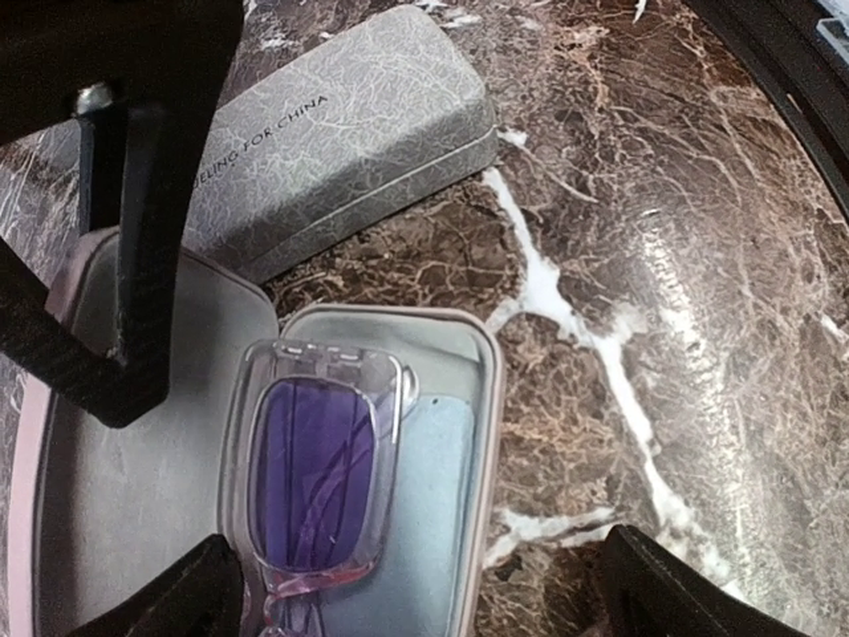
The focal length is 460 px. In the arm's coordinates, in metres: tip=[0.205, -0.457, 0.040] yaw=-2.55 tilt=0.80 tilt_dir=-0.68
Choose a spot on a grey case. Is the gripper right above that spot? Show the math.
Grey case: at (378, 118)
Spot straight below the gripper: (446, 547)
Offset right in the picture ≈ -0.007 m
Offset up in the picture ≈ 0.117 m
Picture right, in the arm's axes = (cos(yaw), sin(yaw)) = (cos(-2.55), sin(-2.55)) = (-0.830, -0.558)
Picture up, in the arm's axes = (-sin(yaw), cos(yaw)) = (0.558, -0.830)
Move = offset right * picture right + offset up * picture up = -0.007 * (-0.830, -0.558) + 0.117 * (0.558, -0.830) = (0.071, -0.093) m
Goal = tip + move = (0.205, -0.457) + (0.071, -0.093) = (0.276, -0.550) m
Length of the move = sqrt(0.071^2 + (-0.093)^2) = 0.117 m
Lined up (within 0.02 m)? 0.117 >= 0.02, so no
